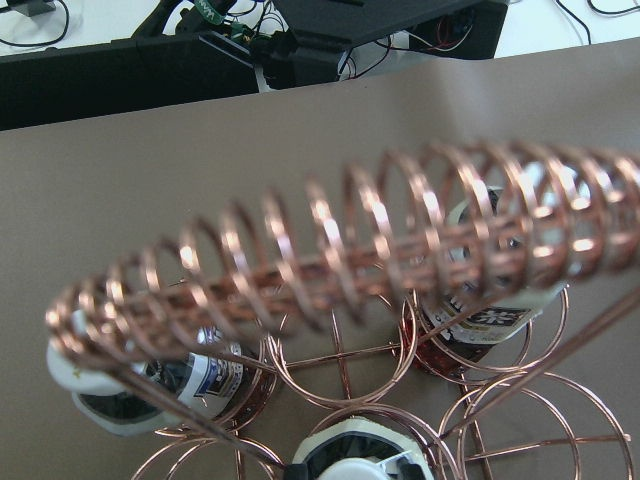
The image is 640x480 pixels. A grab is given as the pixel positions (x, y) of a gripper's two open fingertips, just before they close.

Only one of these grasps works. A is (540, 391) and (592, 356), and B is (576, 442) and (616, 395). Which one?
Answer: B

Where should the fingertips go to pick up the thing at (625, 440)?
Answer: [[580, 418], [607, 394]]

